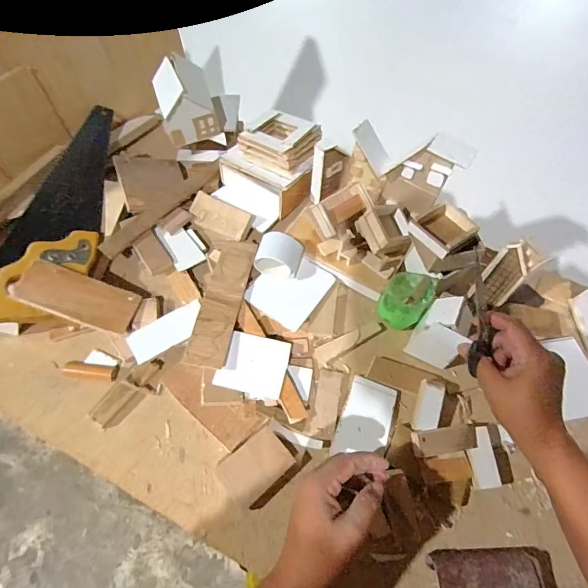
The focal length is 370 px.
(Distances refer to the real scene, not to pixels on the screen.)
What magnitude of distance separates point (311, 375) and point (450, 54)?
2.733 ft

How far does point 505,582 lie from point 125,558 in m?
1.04

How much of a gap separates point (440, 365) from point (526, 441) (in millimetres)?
149

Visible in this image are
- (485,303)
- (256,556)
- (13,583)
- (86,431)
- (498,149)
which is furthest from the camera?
(13,583)

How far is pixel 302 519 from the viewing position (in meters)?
0.33

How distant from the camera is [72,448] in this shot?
42.7 cm

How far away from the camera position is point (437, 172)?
475mm

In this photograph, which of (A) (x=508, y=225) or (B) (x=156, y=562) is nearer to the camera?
(A) (x=508, y=225)

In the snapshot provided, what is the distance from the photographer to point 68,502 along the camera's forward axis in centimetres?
105.8

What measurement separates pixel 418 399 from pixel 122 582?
1040 mm

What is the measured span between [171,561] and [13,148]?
1059 mm

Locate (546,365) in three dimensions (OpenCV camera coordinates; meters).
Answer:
(0.230, 0.065, 0.341)

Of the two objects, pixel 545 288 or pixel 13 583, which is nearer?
pixel 545 288

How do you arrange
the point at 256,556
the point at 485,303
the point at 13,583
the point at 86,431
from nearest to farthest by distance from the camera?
the point at 256,556, the point at 86,431, the point at 485,303, the point at 13,583

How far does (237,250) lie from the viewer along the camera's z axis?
54.4 centimetres

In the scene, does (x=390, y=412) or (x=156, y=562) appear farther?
(x=156, y=562)

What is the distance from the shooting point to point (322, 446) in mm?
433

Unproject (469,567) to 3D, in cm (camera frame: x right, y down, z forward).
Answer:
(17.4, 27.2, 37.1)

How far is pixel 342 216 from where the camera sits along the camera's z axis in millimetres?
546

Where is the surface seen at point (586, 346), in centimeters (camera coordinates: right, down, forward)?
(39.8, 7.2, 50.9)

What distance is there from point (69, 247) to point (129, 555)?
0.96m

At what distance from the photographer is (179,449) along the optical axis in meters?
0.43

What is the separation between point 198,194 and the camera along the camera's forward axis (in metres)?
0.59
